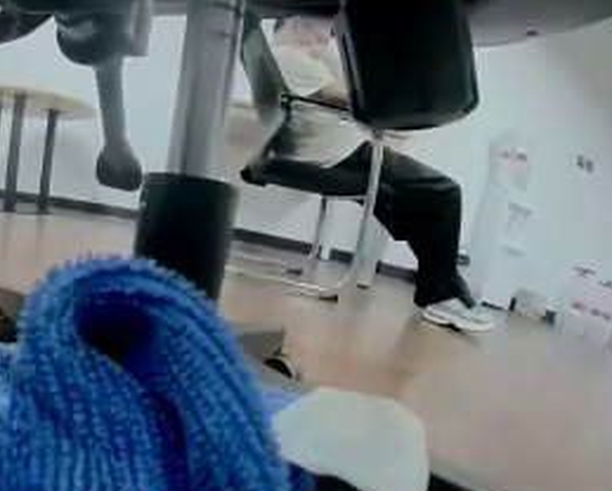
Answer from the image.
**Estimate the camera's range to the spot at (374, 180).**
1.32m

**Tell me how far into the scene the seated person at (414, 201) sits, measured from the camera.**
1.44m

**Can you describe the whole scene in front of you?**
A folded piece of blue, ribbed fabric fills the lower left, next to a pale, blurry object at the bottom edge. Behind it are the metal post and black lever of an office chair, and beyond that a person in dark trousers and pale sneakers sits on a chair with a metal frame. The room has white walls and a brownish floor, with a round-topped table on the left and what looks like a water dispenser on the right.

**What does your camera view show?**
It shows a tilted, low view beneath an office chair, with blue ribbed fabric close to the camera and a person sitting on another chair in the background.

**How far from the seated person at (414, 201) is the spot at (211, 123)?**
1.35m

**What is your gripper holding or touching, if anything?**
A folded blue ribbed cloth is right in front of the camera and may be in the gripper, but I can't see clear contact.

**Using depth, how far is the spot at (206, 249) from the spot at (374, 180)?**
1.21m

